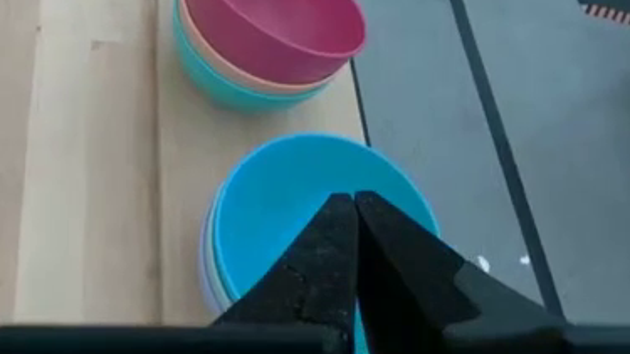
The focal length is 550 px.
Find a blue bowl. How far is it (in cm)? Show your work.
Pixel: (306, 166)
Edges: (214, 232), (399, 172)
Apparent span = sqrt((399 - 214)^2 + (232 - 172)^2) = 194 px
Real span: about 13.2 cm
Depth = focal length * real span / apparent span = 550 * 13.2 / 194 = 37.4 cm
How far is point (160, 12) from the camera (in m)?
0.51
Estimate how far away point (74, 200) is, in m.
0.44
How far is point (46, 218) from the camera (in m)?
0.42
